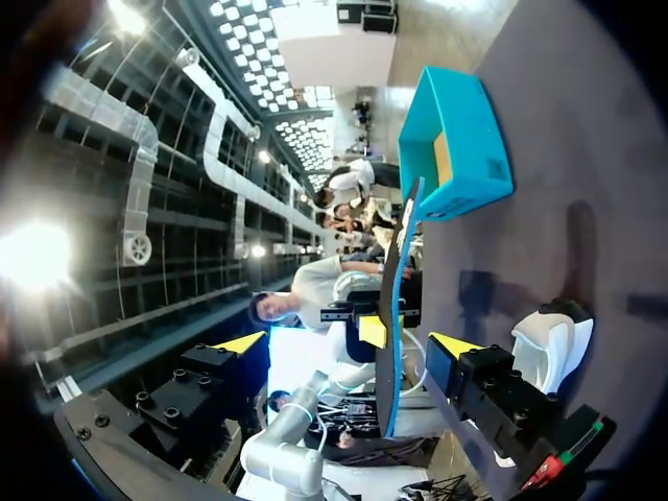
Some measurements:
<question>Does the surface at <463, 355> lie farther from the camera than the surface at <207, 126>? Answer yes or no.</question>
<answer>No</answer>
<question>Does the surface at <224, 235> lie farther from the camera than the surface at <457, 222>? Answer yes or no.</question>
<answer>Yes</answer>
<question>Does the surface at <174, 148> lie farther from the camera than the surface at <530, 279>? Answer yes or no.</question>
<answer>Yes</answer>
